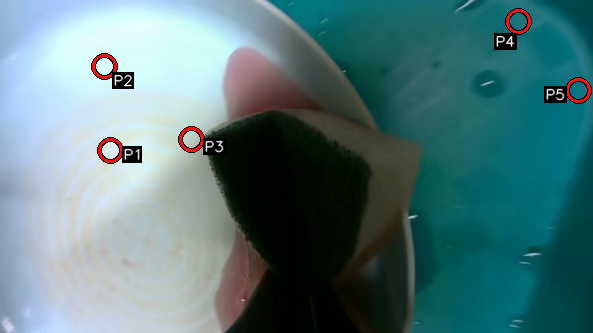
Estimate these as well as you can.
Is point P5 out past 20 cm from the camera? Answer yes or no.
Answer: no
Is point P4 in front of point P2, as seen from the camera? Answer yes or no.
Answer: yes
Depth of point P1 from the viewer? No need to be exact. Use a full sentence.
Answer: Point P1 has a depth from the camera of 11 cm.
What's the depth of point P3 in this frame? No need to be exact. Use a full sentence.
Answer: The estimated depth of point P3 from the camera is 10 cm.
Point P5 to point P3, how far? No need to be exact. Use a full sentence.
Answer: The distance separating point P5 and point P3 is roughly 12 cm.
